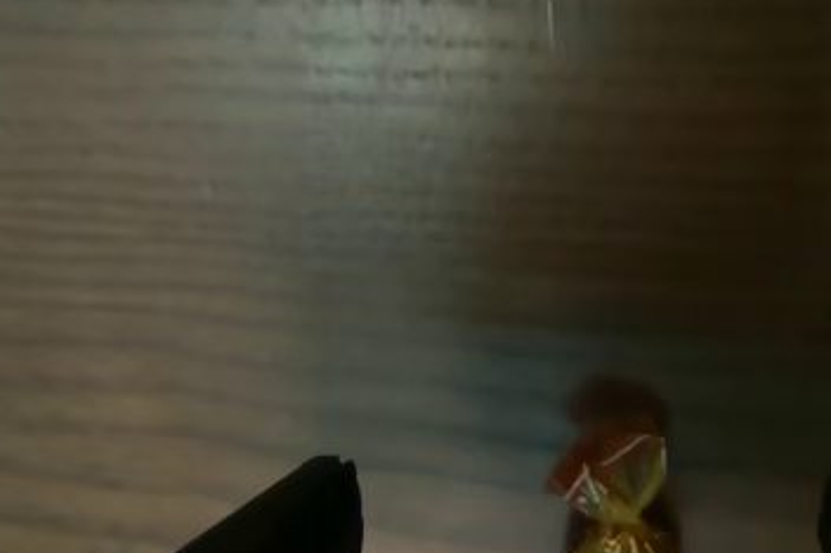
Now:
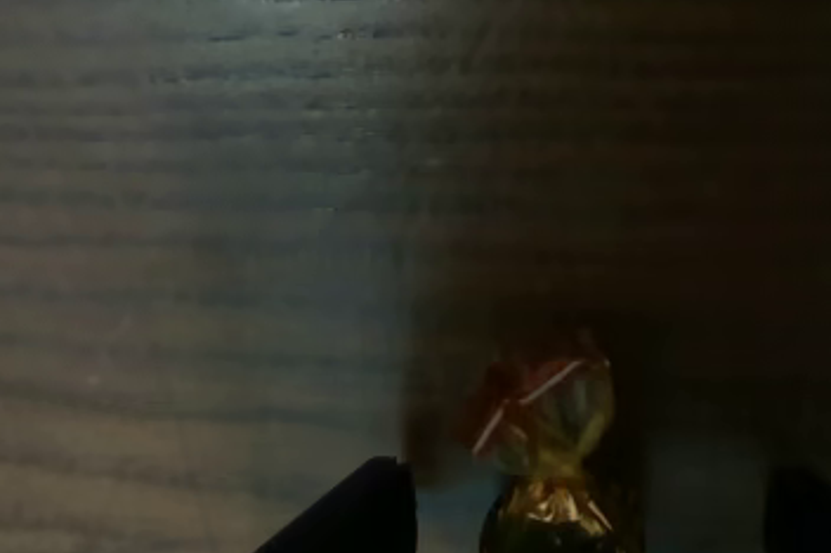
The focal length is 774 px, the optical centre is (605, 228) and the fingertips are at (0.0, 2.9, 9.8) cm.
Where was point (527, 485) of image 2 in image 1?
[599, 528]
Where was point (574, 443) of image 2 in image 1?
[636, 497]
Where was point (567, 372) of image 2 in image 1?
[636, 443]
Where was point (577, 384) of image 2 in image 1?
[642, 452]
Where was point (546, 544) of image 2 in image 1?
out of view
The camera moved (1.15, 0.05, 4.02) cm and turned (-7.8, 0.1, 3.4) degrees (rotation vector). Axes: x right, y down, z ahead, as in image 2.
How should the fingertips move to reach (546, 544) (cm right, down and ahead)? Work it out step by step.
Match in image 1: out of view, so can't triangulate
Estimated depth ≈ 8.6 cm
Right of the camera = (x − centre x) × depth ÷ focal length = (546 − 605) × 8.6 ÷ 774 = -0.7 cm
Down from the camera = (y − centre y) × depth ÷ focal length = (544 − 228) × 8.6 ÷ 774 = 3.5 cm
From the fingertips = (right, down, depth) − fingertips = (-0.7, 3.5, 8.6) − (0.0, 2.9, 9.8) = (-0.7, 0.6, -1.2) cm
Between the fingers? yes
